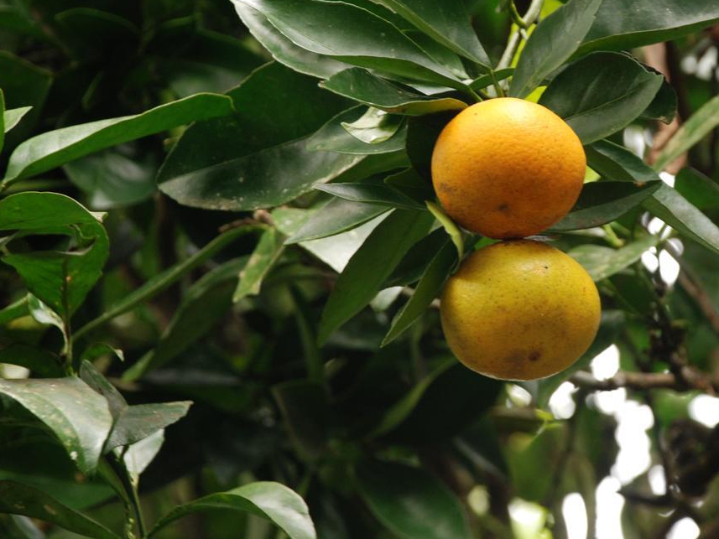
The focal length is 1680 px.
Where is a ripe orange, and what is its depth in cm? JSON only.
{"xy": [519, 311], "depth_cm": 64.6}
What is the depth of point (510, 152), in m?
0.633
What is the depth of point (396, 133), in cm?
67.1
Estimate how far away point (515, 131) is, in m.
0.636
